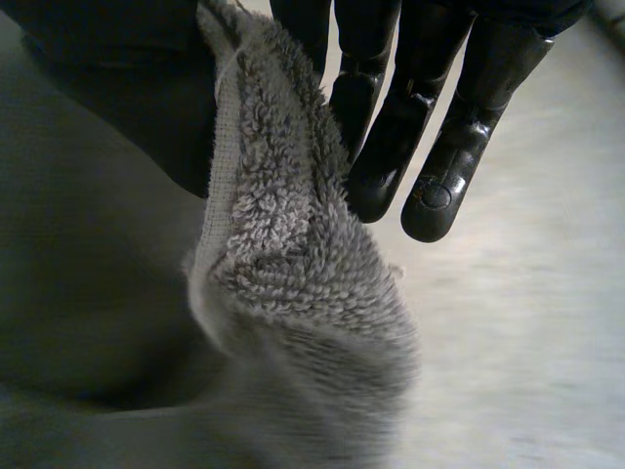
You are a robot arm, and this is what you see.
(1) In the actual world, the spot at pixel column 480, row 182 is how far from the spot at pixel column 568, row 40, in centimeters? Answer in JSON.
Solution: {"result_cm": 64.9}
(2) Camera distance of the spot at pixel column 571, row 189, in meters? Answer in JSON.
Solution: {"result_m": 0.843}
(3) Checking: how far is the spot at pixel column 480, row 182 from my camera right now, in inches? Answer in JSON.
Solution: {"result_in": 30.8}
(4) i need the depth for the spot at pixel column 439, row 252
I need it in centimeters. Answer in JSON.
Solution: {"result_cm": 69.2}
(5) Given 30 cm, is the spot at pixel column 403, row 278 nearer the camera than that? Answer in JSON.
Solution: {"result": false}
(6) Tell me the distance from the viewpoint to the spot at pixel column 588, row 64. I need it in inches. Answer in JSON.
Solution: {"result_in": 41.2}
